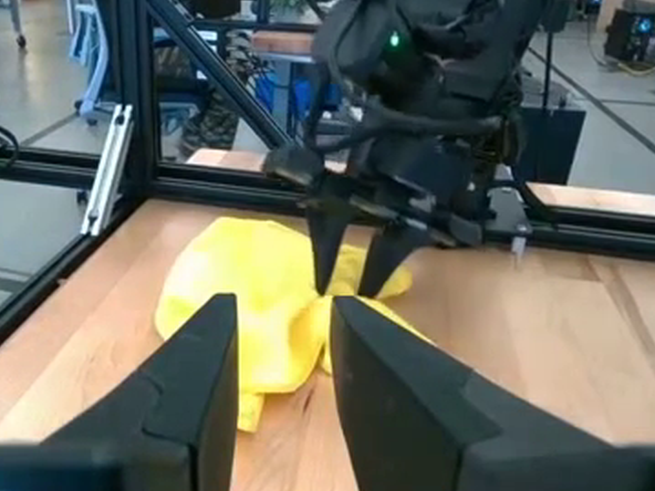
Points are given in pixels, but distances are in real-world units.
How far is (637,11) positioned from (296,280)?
5.270m

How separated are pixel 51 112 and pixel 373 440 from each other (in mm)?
3509

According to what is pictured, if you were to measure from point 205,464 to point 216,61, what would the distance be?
59.3 centimetres

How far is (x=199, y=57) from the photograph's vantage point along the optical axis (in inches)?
23.89

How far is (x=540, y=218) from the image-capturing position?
65.3 cm

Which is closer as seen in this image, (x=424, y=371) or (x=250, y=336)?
(x=424, y=371)

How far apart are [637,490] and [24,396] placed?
0.403 metres

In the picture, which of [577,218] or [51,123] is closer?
[577,218]

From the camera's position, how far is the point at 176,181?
661mm

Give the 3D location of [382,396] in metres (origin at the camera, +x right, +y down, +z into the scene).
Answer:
(0.007, 0.020, 0.083)

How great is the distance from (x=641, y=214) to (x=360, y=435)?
677 mm

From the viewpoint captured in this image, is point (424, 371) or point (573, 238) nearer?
point (424, 371)

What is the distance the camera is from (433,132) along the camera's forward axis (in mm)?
448

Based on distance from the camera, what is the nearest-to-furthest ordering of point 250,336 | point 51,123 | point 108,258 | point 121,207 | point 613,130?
1. point 250,336
2. point 108,258
3. point 121,207
4. point 51,123
5. point 613,130

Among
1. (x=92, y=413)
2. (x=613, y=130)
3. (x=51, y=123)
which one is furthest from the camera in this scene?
(x=613, y=130)

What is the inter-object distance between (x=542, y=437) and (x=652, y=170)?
350.4 centimetres

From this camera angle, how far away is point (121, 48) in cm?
58.5

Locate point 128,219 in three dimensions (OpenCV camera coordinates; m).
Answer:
(-0.212, -0.027, 0.610)

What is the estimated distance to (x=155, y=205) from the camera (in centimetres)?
64.7

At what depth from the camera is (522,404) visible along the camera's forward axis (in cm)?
7.0

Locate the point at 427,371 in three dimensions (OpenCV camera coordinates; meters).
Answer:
(0.012, 0.016, 0.077)

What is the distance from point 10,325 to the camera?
43.1cm

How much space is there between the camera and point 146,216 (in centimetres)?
62.2
